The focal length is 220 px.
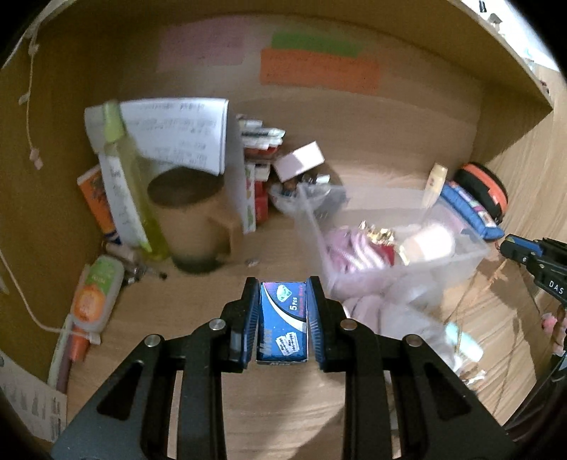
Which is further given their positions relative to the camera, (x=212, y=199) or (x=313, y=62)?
(x=313, y=62)

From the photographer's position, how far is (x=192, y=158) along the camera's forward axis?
0.190m

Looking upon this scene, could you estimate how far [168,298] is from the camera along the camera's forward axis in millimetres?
225

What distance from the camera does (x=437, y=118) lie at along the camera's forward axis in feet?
1.108

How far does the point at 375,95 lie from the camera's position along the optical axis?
31.5 centimetres

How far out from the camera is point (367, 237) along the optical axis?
0.289m

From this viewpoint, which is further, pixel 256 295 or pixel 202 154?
pixel 202 154

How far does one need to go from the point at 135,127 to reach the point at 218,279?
20.4 cm

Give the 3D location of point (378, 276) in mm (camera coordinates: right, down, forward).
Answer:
(85, 43, 180)

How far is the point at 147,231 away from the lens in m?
0.239

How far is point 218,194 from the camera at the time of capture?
21.3 cm

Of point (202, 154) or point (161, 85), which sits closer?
point (202, 154)

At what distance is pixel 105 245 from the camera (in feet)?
0.820

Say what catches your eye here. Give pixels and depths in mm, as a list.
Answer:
- small blue box (284, 324): 98 mm

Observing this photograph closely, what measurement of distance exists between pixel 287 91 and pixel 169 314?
36.4cm

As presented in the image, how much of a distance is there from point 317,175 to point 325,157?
63 millimetres

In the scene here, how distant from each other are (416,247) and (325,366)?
0.768 ft

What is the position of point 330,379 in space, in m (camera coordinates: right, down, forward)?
(0.044, 0.142, 0.164)
